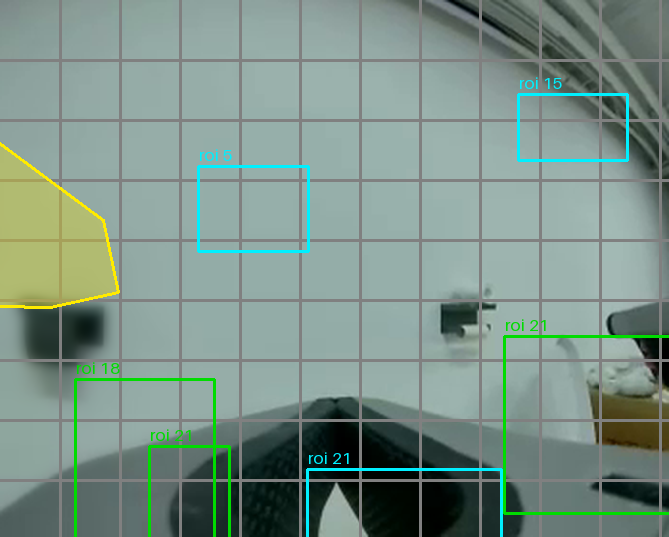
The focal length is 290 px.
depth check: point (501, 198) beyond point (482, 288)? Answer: yes
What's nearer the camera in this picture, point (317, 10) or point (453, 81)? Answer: point (317, 10)
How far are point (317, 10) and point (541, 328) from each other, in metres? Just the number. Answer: 1.634
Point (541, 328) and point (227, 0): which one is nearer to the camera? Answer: point (227, 0)
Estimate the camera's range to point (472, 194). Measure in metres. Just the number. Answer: 1.050
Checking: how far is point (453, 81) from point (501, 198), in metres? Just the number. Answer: 0.570
